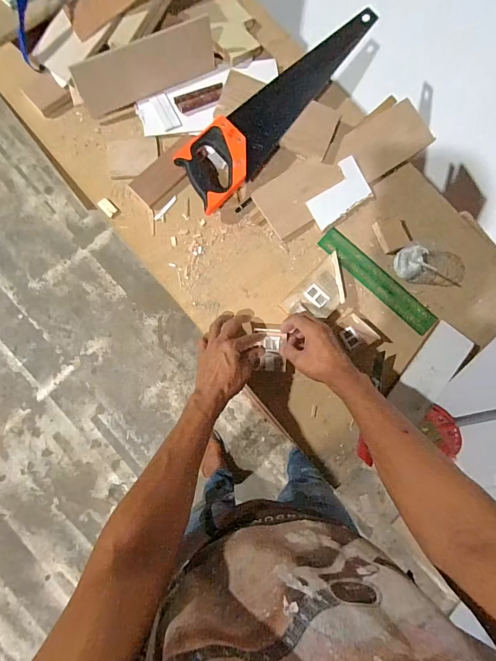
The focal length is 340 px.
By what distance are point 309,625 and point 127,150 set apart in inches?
28.57

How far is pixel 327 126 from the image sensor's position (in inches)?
25.80

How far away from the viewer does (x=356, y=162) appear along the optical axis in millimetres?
679

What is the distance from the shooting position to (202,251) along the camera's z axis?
24.91 inches

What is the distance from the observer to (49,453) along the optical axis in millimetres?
1344

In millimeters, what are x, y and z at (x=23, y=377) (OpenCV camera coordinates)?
(-909, 189, 1392)

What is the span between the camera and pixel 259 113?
646mm

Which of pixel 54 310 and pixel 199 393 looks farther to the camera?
pixel 54 310

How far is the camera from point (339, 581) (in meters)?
0.295

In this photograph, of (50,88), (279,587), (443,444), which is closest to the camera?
(279,587)

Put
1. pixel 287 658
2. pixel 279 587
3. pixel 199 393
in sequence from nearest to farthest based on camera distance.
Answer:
pixel 287 658
pixel 279 587
pixel 199 393

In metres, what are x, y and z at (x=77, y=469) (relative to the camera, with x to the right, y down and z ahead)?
(-0.673, 0.550, 1.360)

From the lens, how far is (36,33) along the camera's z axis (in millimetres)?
615

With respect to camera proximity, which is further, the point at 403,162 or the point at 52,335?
the point at 52,335

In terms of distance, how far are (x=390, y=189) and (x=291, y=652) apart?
0.728 m

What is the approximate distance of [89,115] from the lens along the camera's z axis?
2.091 feet

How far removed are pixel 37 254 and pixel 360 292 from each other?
137.9cm

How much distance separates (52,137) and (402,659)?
2.745 ft

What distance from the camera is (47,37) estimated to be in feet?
2.017

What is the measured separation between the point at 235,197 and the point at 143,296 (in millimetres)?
903

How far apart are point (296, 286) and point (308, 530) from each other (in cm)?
39.7

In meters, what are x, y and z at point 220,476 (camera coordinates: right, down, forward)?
(-0.096, 0.504, 1.193)

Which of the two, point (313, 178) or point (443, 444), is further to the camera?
point (443, 444)
